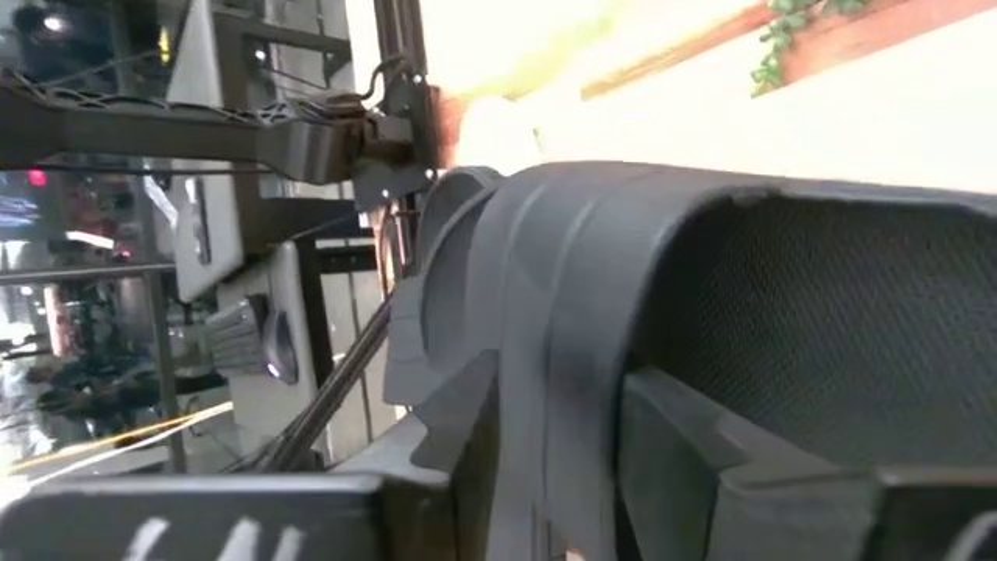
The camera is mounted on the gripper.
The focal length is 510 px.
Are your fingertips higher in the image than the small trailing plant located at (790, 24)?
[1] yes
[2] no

2

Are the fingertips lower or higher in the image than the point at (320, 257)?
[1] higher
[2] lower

2

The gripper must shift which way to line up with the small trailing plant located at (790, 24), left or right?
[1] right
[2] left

1

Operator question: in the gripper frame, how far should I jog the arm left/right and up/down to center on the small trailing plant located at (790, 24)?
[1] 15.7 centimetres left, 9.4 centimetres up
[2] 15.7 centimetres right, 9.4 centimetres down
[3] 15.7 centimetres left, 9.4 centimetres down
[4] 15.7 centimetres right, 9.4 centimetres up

4

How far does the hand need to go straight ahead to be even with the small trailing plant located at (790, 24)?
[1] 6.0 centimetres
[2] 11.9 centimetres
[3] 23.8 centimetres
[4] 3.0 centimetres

3

